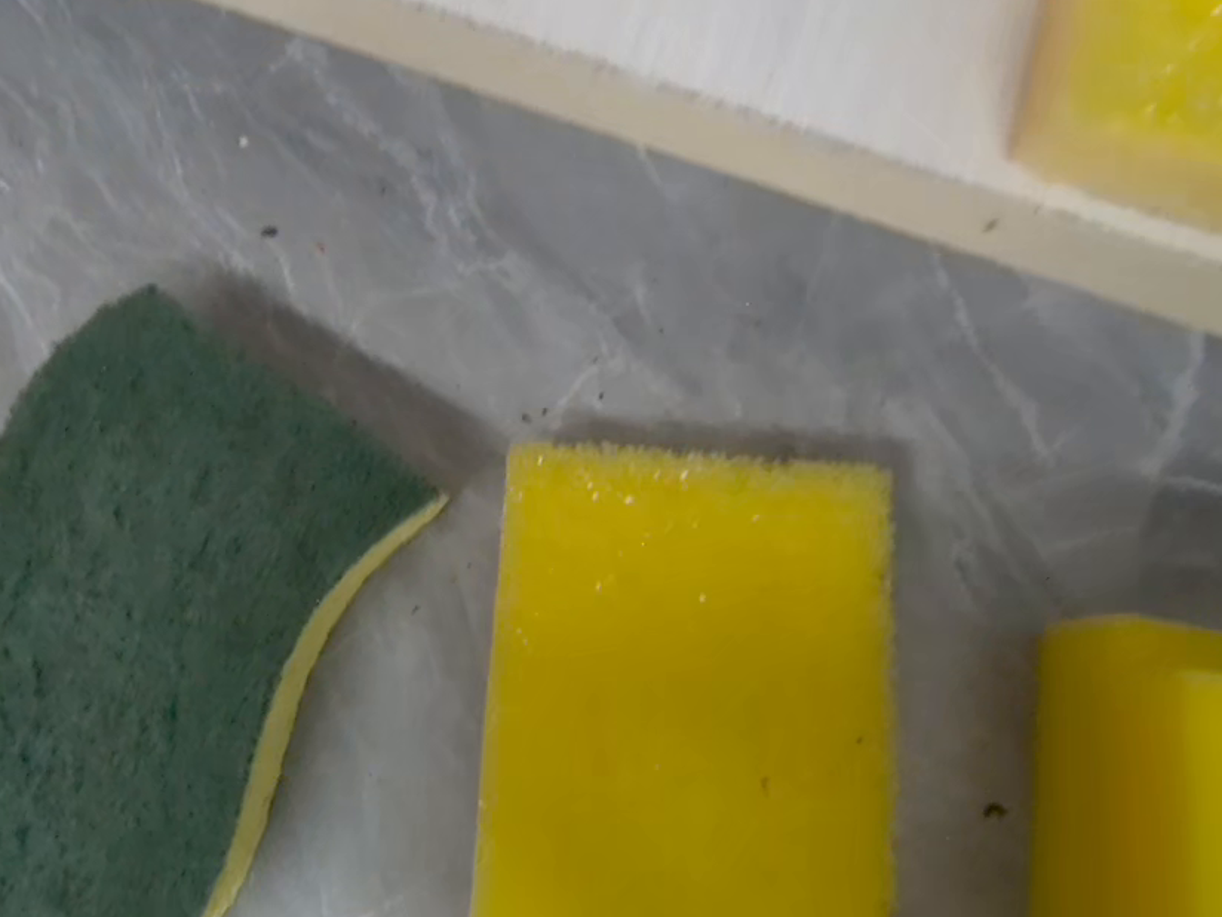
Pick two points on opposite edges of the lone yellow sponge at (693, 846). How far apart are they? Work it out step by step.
Actual span ≈ 6.7 cm
Edge pixels: (477, 832), (893, 860)
Apparent span = √((893 - 477)² + (860 - 832)²) = 417 px
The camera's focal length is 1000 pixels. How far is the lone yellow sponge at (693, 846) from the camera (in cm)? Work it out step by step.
Distance from the camera = focal length · actual span / apparent span = 1000 · 6.7 / 417 = 16.1 cm
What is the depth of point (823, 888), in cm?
15.9
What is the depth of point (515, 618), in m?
0.170
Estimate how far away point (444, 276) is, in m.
0.209
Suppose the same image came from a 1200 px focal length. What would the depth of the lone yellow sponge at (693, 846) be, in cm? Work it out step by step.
Distance from the camera = focal length · actual span / apparent span = 1200 · 6.7 / 417 = 19.3 cm
